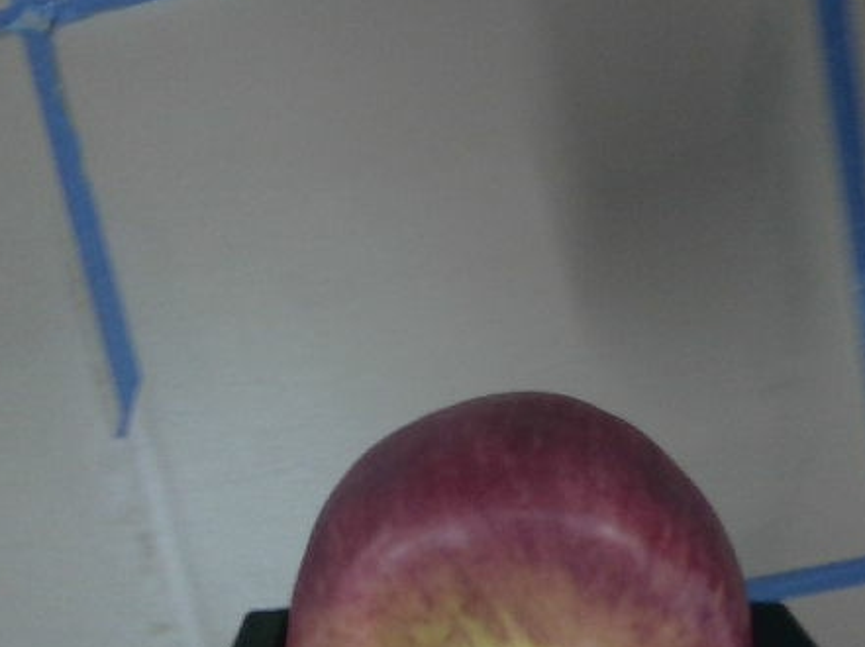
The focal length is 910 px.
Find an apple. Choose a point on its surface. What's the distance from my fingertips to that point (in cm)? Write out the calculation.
Where the fingertips would meet: at (510, 642), depth: about 16.0 cm
Apple: at (520, 606), depth: about 12.8 cm
Forward = object depth - fingertip depth = 12.8 - 16.0 = -3.2 cm
Right of the fingertips: about -0.1 cm
Down from the fingertips: about -1.6 cm
Straight-line distance = sqrt(forward^2 + right^2 + down^2) = sqrt((-3.2)^2 + (-0.1)^2 + (-1.6)^2) = 3.6 cm
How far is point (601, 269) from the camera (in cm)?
31.5
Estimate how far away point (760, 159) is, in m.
0.306
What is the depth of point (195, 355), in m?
0.326
